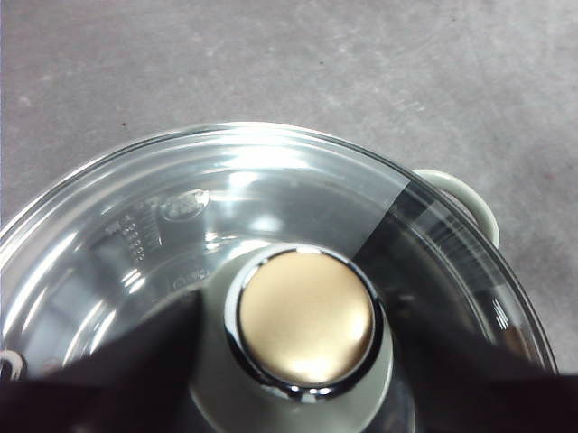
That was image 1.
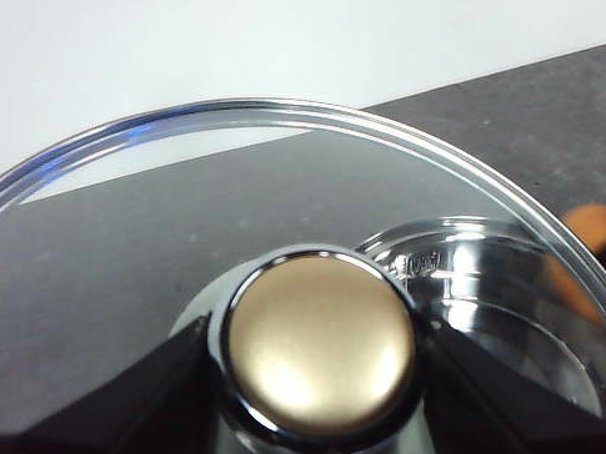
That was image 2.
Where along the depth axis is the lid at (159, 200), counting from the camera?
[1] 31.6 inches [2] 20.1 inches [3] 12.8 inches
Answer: [1] 31.6 inches
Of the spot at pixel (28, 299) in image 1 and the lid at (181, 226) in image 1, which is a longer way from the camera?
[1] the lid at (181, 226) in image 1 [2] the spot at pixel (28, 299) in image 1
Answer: [1] the lid at (181, 226) in image 1
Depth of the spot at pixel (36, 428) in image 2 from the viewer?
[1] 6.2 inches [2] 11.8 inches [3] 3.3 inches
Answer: [3] 3.3 inches
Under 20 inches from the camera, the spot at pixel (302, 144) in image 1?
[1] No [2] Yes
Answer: [2] Yes
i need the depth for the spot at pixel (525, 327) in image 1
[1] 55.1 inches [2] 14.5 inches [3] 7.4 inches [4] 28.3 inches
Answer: [3] 7.4 inches
